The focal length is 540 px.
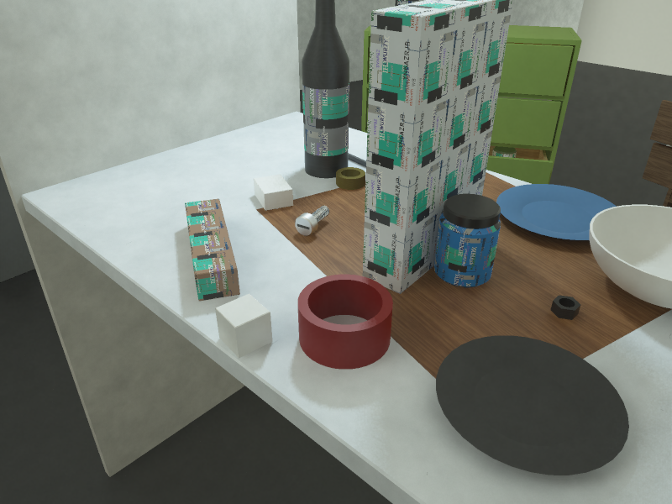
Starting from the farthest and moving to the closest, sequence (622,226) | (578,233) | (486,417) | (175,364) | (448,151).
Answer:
1. (175,364)
2. (578,233)
3. (622,226)
4. (448,151)
5. (486,417)

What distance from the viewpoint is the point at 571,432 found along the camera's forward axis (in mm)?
467

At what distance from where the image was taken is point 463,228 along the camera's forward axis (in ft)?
2.016

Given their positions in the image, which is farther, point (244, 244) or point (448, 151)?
point (244, 244)

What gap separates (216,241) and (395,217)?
227 mm

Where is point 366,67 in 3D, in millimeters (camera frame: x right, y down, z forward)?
(95, -569, 1681)

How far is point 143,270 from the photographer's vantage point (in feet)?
2.248

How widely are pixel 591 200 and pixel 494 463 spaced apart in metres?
0.528

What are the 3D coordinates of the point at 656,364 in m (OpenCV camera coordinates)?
(0.320, 0.113, 0.543)

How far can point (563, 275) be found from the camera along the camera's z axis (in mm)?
677

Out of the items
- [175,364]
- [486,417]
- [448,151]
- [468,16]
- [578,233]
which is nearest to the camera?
[486,417]

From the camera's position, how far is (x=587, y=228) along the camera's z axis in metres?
0.771

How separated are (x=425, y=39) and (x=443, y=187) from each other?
0.621ft

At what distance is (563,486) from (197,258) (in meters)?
0.439

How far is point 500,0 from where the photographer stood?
0.591 metres

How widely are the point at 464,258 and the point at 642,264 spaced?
0.249 metres

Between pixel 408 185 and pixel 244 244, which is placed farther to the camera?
pixel 244 244

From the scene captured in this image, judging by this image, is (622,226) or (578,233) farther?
(578,233)

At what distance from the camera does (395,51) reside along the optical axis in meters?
0.514

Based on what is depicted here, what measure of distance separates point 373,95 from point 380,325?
231 millimetres

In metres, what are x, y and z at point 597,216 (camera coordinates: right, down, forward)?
(0.325, -0.044, 0.677)

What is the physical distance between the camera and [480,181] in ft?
2.375

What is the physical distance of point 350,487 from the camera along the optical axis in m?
1.212
